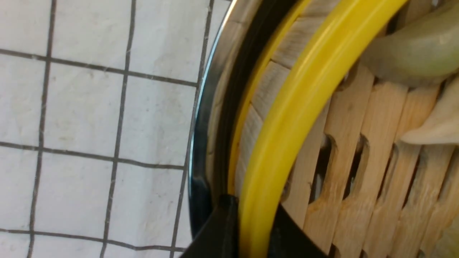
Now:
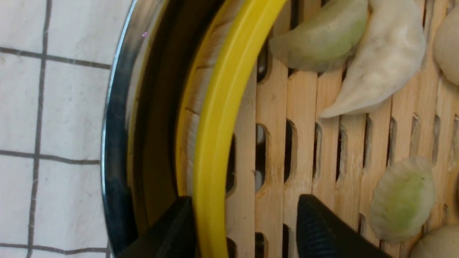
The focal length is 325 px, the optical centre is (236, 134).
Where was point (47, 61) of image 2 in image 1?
[128, 77]
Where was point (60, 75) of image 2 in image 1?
[139, 88]
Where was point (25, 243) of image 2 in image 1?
[101, 237]
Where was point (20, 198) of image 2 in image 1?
[100, 197]
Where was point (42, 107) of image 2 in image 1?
[123, 116]
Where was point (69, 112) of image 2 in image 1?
[145, 121]
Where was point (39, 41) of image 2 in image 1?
[122, 59]
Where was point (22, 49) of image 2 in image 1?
[108, 66]
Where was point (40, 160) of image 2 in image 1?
[118, 163]
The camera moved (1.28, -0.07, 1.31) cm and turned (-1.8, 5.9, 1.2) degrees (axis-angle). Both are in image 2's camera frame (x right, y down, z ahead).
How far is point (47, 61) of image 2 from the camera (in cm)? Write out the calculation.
Same point in image 1: (128, 77)
Lens distortion: small
Without the rotation = (128, 77) rotated by (1.8, -5.9, -1.2) degrees = (87, 67)
Parallax in x = 87 - 47 = 40 px
Pixels from centre = 87 - 236 = -149 px
Depth = (focal length * move right - pixels from centre * move ahead) / parallax = (325 * 1.28 - (-149) * 1.31) / 40 = (416 - (-195.19)) / 40 = 611.19 / 40 = 15.3 cm
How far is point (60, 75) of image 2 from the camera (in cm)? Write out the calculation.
Same point in image 1: (139, 88)
Lens distortion: small
Without the rotation = (139, 88) rotated by (1.8, -5.9, -1.2) degrees = (100, 78)
Parallax in x = 100 - 60 = 40 px
Pixels from centre = 100 - 236 = -136 px
Depth = (focal length * move right - pixels from centre * move ahead) / parallax = (325 * 1.28 - (-136) * 1.31) / 40 = (416 - (-178.16)) / 40 = 594.16 / 40 = 14.9 cm
